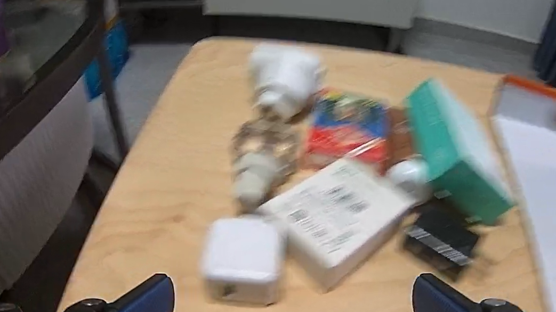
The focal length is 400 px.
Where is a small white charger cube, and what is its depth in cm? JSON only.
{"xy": [241, 256], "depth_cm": 20.8}
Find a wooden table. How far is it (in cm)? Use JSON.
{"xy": [168, 197], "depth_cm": 27.2}
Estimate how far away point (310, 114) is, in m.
0.35
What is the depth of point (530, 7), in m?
1.42
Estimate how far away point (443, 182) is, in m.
0.24
